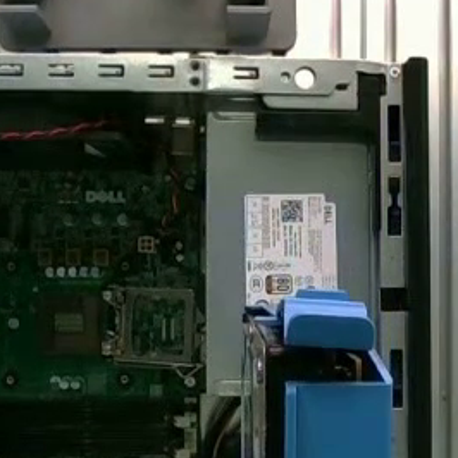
Operator: Could you tell me whether the square chip at <69, 319> would fit into a gap 9.2 cm wide? (yes/no)
Robot: yes
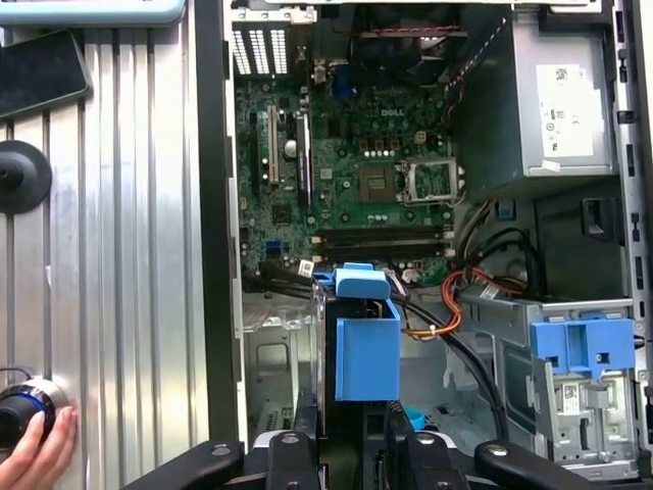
Operator: Could you tell me whether the blue bracket at <588, 346> would fit into a gap 10 cm wide? (yes/no)
Robot: yes
